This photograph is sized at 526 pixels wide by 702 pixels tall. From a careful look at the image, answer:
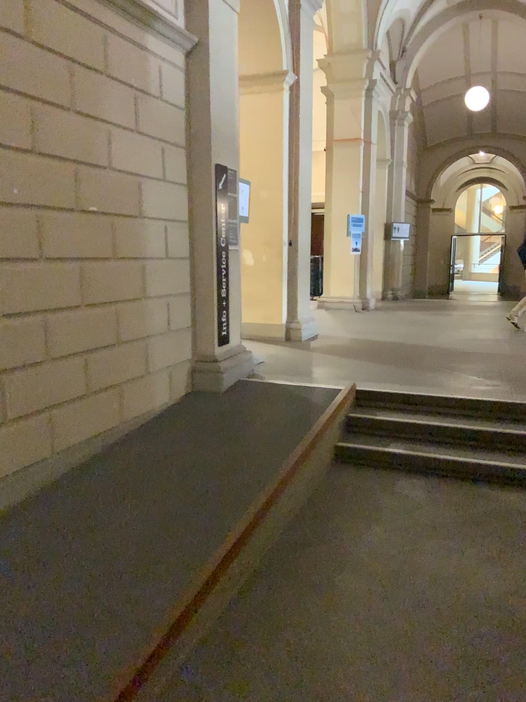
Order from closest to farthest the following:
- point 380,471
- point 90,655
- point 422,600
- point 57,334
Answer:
1. point 90,655
2. point 422,600
3. point 57,334
4. point 380,471

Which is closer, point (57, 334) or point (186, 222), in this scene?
point (57, 334)

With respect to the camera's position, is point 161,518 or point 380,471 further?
point 380,471

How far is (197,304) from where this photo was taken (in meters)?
4.91

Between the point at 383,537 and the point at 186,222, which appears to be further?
the point at 186,222

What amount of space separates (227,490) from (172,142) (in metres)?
2.70

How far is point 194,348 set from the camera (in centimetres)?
492

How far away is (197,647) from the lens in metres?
2.27

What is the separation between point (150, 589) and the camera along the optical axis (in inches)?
94.3

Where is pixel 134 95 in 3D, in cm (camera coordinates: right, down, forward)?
(-87, -170, 393)

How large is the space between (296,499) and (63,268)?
1897mm

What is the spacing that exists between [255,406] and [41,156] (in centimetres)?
230

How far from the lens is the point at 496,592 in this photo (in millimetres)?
2641

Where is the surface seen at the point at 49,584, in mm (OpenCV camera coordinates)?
(-903, 988, 2455)

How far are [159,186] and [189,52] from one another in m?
1.20

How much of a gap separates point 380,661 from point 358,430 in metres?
2.44

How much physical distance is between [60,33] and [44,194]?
2.99ft

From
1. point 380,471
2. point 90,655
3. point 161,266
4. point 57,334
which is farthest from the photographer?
point 161,266

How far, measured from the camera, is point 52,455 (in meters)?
3.36

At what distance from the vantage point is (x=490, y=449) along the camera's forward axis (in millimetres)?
4207

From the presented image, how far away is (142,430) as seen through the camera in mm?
4059

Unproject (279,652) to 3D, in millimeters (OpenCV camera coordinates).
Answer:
(59, 1163, 2238)

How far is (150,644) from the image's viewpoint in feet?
6.63
